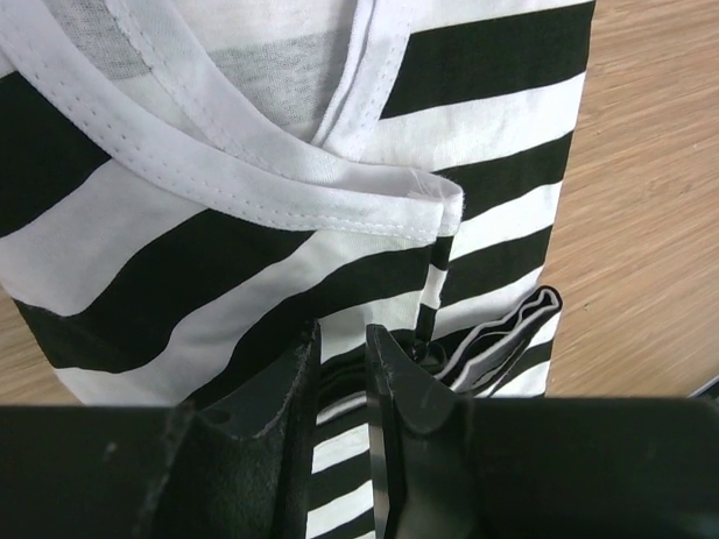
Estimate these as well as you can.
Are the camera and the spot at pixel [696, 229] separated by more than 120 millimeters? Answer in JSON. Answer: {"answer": true}
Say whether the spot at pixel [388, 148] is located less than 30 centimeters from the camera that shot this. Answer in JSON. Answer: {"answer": true}
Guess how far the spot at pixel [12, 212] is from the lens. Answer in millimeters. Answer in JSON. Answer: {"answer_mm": 93}
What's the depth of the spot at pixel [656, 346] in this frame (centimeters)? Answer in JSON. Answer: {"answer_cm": 32.2}
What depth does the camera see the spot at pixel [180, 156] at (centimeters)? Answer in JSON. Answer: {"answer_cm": 10.1}
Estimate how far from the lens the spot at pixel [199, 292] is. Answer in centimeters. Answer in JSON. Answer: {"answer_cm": 11.9}
